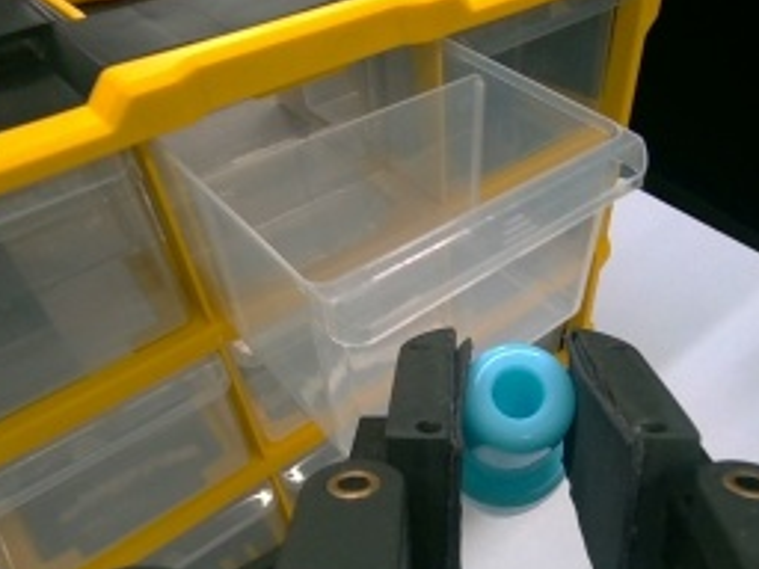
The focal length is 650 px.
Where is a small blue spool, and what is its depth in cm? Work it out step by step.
Position in the image: (520, 395)
Opposite edges: (518, 345), (518, 508)
Size in pixels = 508 - 345 = 163 px
Actual size ≈ 2.6 cm
Distance = focal length × actual size / size in pixels = 650 × 2.6 / 163 = 10.4 cm
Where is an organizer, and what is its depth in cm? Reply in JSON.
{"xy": [37, 517], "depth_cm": 25.2}
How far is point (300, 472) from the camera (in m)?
0.341
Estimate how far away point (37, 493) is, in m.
0.238
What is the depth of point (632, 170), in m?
0.203
